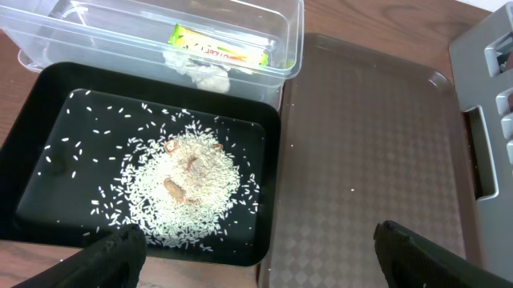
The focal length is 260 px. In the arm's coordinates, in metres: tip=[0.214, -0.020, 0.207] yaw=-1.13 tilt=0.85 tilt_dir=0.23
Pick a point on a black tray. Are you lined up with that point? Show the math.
Black tray: pixel (36, 204)
Going straight down, the gripper lands at: (212, 242)
Error right in the image ≈ -0.183 m
Error up in the image ≈ 0.034 m
Image right, in the arm's axes = (cos(yaw), sin(yaw)) = (cos(-1.13), sin(-1.13)) = (0.427, -0.904)
Image up, in the arm's axes = (-sin(yaw), cos(yaw)) = (0.904, 0.427)
Move = error right × image right + error up × image up = -0.183 × (0.427, -0.904) + 0.034 × (0.904, 0.427) = (-0.047, 0.180) m
Target = tip + move = (0.214, -0.020) + (-0.047, 0.180) = (0.167, 0.160) m
Length of the move = √((-0.047)² + 0.180²) = 0.186 m
Lined up (within 0.02 m)? 0.186 ≥ 0.02, so no
